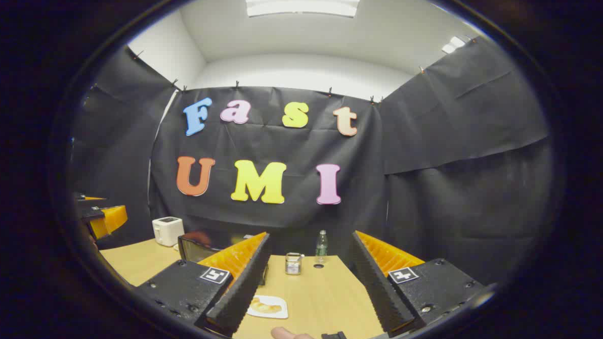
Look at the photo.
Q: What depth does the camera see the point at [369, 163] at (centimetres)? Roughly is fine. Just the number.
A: 113
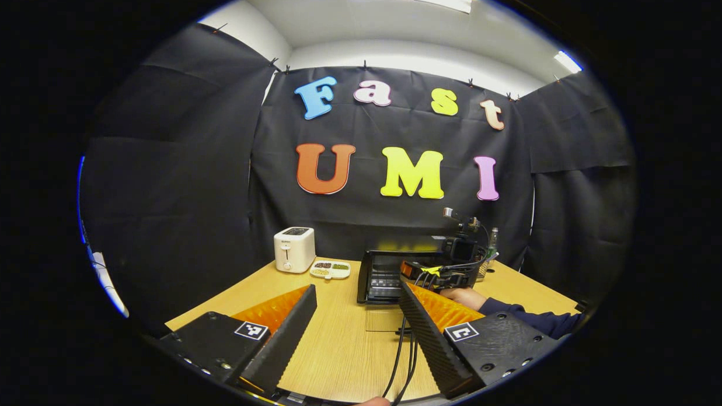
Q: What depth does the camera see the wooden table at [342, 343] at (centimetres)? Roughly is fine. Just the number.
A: 30
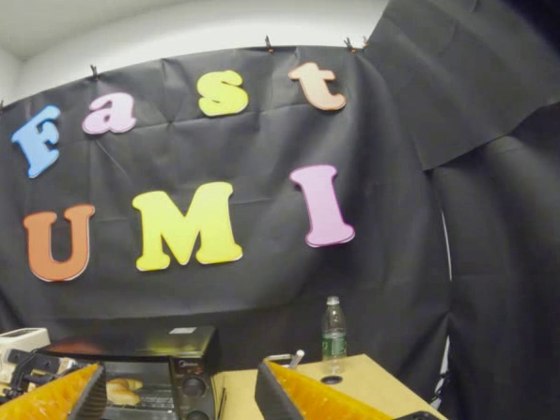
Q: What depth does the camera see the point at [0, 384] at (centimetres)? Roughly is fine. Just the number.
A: 41
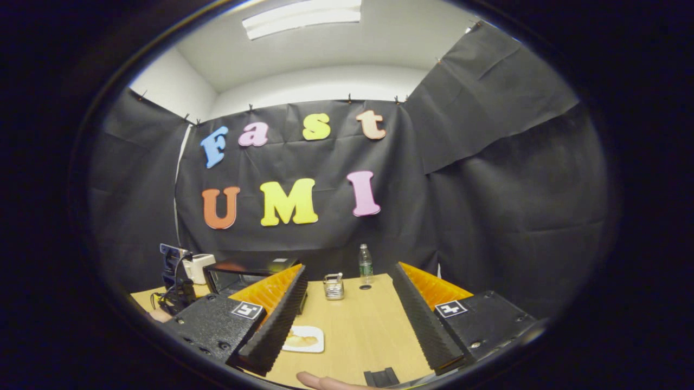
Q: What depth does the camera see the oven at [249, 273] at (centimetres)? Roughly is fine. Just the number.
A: 44
